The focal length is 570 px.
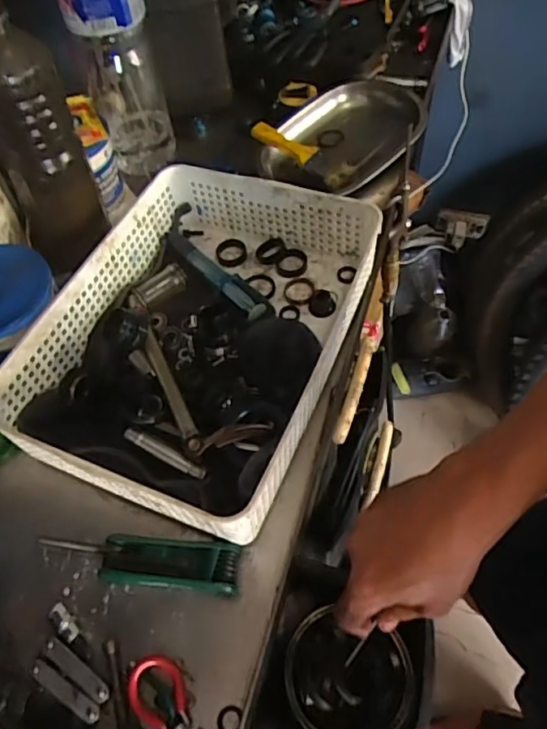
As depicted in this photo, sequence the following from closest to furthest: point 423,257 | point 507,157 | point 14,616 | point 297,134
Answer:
point 14,616, point 297,134, point 507,157, point 423,257

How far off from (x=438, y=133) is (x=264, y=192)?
26.33 inches

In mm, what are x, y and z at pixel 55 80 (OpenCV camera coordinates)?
(-189, -247, 478)

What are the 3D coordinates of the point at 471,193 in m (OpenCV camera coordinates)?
(0.441, -0.381, 1.244)

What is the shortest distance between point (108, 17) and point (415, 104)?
0.38 metres

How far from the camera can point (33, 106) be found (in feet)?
1.56

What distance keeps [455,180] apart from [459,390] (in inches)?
20.18

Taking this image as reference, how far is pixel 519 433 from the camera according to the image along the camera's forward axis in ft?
1.22

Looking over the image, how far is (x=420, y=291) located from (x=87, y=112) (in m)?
0.87

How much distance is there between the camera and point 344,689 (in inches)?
18.18

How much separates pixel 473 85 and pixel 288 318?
28.98 inches

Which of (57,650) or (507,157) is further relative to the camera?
(507,157)

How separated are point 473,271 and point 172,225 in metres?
0.93

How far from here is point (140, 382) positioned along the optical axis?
1.730 feet

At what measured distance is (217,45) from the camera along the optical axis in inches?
28.22

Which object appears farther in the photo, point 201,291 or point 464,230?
point 464,230

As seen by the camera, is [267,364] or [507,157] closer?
[267,364]

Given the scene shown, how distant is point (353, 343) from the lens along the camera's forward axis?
54.6cm

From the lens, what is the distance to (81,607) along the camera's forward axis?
1.466 ft

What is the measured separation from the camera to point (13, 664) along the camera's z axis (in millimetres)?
422

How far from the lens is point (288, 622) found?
52.6 cm

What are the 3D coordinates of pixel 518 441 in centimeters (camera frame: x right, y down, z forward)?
(15.8, 4.9, 36.9)

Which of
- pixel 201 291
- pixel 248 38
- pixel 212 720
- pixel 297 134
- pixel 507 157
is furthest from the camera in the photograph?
pixel 507 157
